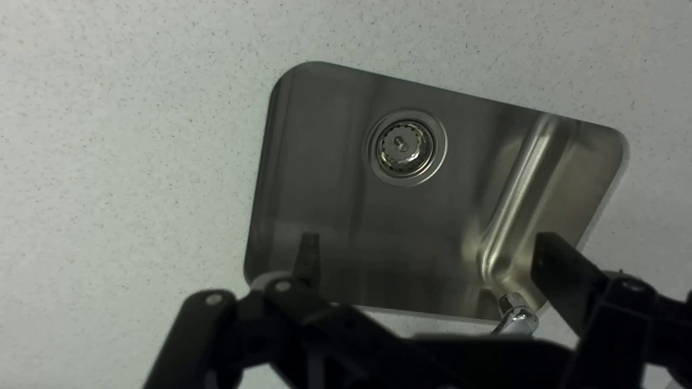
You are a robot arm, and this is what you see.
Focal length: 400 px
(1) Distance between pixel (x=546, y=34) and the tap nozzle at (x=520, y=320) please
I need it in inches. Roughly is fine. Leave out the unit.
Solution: 10
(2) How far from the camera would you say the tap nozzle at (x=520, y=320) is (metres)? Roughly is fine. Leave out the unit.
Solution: 0.30
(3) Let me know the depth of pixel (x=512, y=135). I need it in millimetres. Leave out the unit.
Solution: 547
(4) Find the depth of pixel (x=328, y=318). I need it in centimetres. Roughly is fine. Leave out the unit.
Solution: 9
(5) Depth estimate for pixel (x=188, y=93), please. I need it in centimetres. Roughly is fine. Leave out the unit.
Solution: 35
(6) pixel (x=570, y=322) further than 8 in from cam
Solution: No
